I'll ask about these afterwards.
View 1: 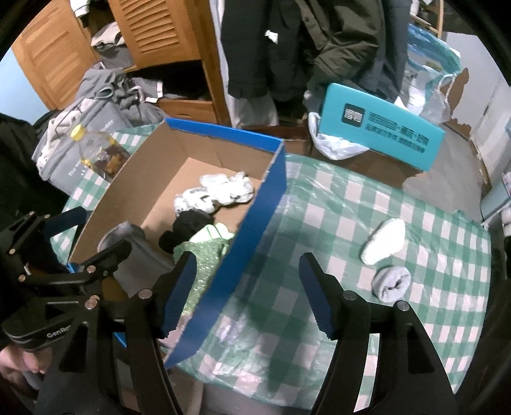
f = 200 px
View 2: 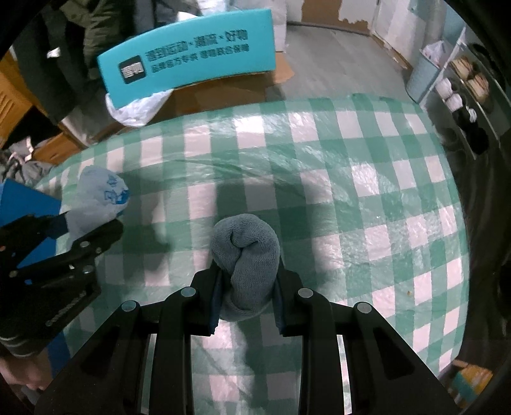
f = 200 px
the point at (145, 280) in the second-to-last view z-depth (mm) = 229
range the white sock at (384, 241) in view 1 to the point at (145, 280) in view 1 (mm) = 351
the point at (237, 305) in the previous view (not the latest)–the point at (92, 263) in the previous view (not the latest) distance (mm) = 201
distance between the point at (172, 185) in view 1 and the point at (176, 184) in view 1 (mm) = 8
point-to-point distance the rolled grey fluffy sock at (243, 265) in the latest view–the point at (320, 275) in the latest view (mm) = 117
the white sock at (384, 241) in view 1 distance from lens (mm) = 241
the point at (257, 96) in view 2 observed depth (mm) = 416
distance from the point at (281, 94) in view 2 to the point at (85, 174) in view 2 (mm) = 772
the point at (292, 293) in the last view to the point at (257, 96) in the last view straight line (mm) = 453
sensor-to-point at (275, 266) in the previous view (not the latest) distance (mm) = 270
